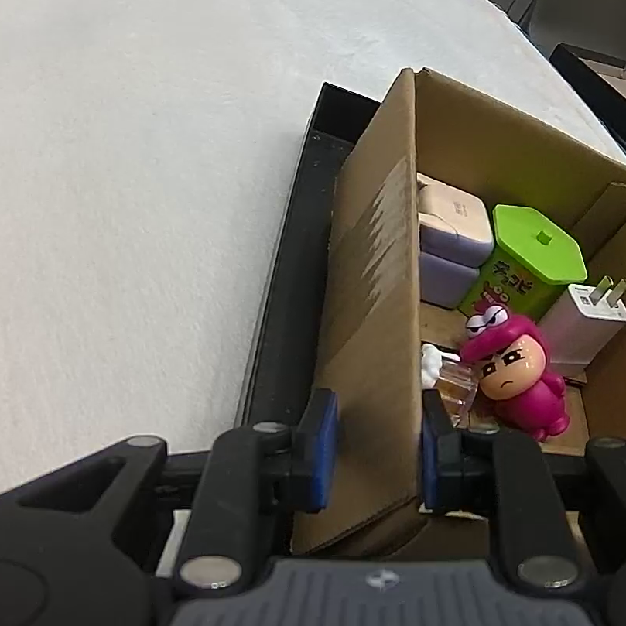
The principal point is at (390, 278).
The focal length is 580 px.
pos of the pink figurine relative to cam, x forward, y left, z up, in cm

(24.1, -5.5, -3.8)

